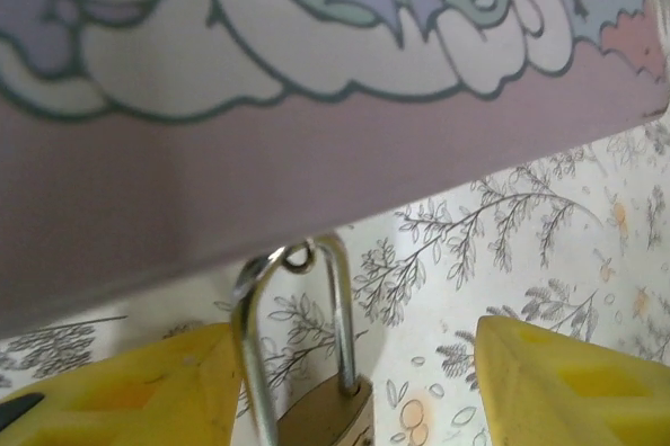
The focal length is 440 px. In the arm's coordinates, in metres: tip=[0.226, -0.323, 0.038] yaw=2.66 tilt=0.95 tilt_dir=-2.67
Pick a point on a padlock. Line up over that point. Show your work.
Padlock: at (324, 417)
Spot straight below the gripper: (300, 336)
Error right in the picture ≈ -0.001 m
Error up in the picture ≈ -0.017 m
Picture right, in the arm's axes = (cos(yaw), sin(yaw)) = (cos(2.66), sin(2.66)) = (-0.886, 0.463)
Picture up, in the arm's axes = (-sin(yaw), cos(yaw)) = (-0.463, -0.886)
Move = error right × picture right + error up × picture up = -0.001 × (-0.886, 0.463) + (-0.017) × (-0.463, -0.886) = (0.009, 0.015) m
New position = tip + move = (0.226, -0.323) + (0.009, 0.015) = (0.235, -0.308) m
Length of the move = √(0.009² + 0.015²) = 0.017 m
Lined up to begin with (within 0.02 m)? 0.017 < 0.02, so yes
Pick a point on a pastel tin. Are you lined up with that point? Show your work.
Pastel tin: at (324, 79)
Spot straight below the gripper: (300, 336)
Error right in the picture ≈ -0.044 m (measured in the arm's xy plane; from this camera angle, the point appears right of the landing spot)
Error up in the picture ≈ 0.026 m
Picture right, in the arm's axes = (cos(yaw), sin(yaw)) = (cos(2.66), sin(2.66)) = (-0.886, 0.463)
Picture up, in the arm's axes = (-sin(yaw), cos(yaw)) = (-0.463, -0.886)
Move = error right × picture right + error up × picture up = -0.044 × (-0.886, 0.463) + 0.026 × (-0.463, -0.886) = (0.027, -0.043) m
New position = tip + move = (0.226, -0.323) + (0.027, -0.043) = (0.253, -0.366) m
Length of the move = √(0.027² + (-0.043)²) = 0.051 m
Lined up (within 0.02 m)? 0.051 ≥ 0.02, so no
